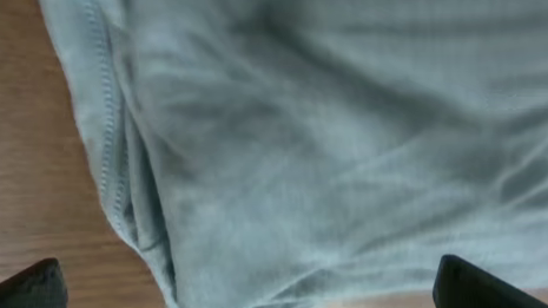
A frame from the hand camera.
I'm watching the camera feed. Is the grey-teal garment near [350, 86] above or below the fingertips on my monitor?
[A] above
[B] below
[A]

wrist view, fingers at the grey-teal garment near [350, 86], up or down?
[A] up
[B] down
[A]

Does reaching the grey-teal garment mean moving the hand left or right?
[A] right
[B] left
[A]

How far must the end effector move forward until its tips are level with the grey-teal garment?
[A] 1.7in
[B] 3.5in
[A]

